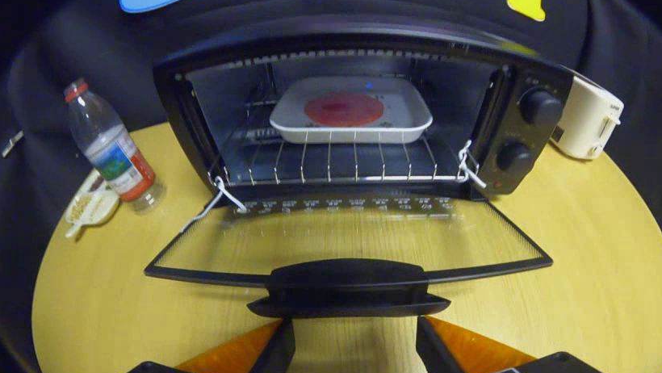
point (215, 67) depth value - 154 millimetres
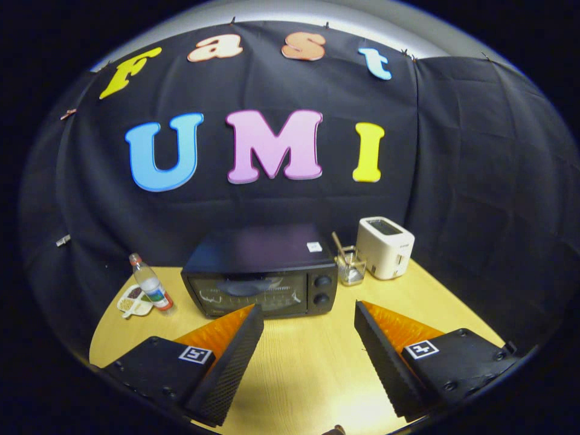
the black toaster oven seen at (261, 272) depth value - 352 millimetres
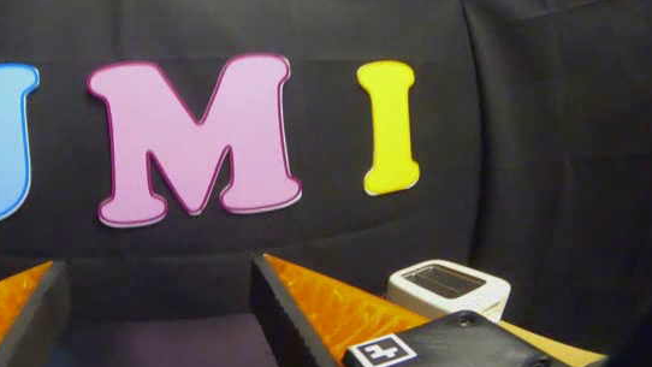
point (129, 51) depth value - 544 millimetres
